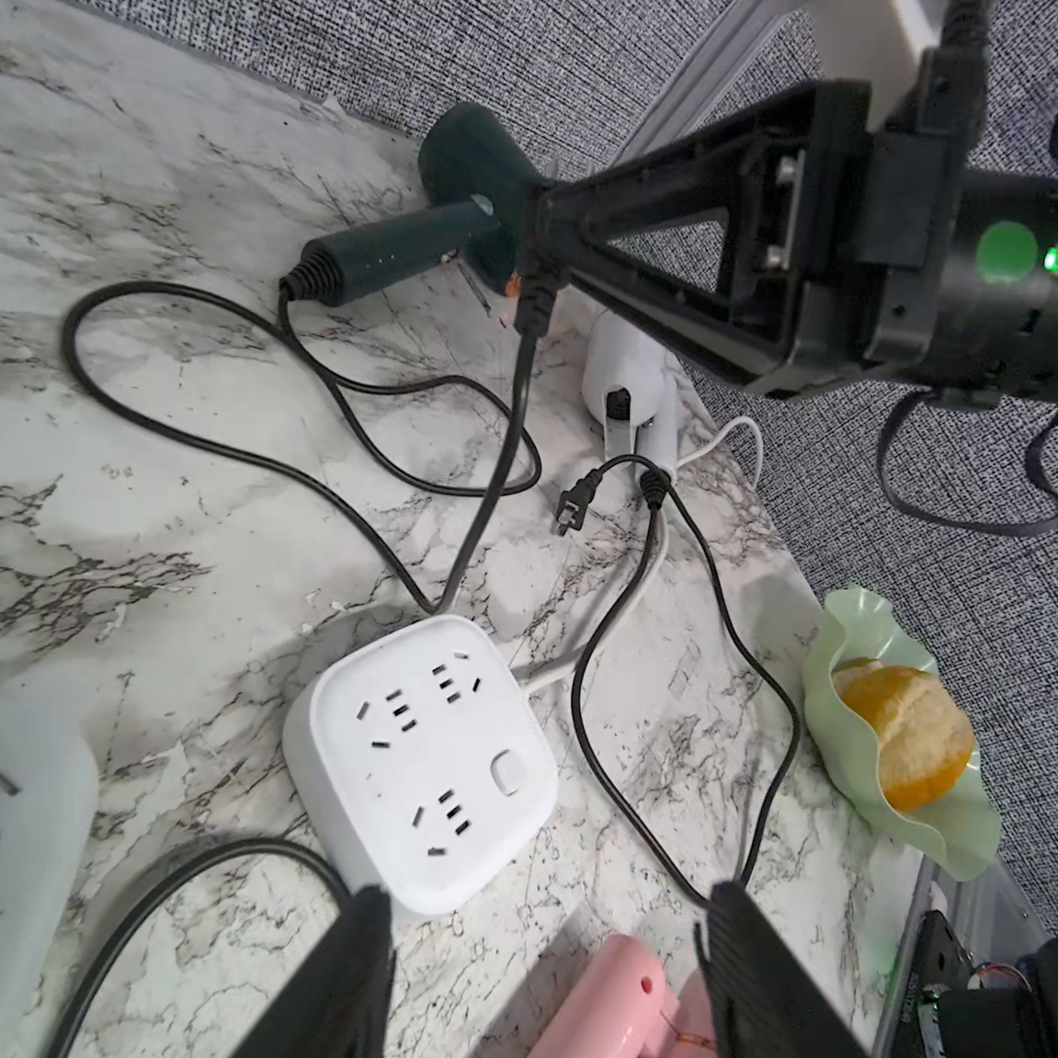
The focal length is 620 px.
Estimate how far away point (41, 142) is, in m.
0.28
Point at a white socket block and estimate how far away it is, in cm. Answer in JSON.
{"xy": [413, 741], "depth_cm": 23.4}
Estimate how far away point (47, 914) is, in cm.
15.0
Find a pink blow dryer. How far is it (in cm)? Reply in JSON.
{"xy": [621, 1028], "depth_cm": 23.5}
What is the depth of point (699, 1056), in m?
0.07
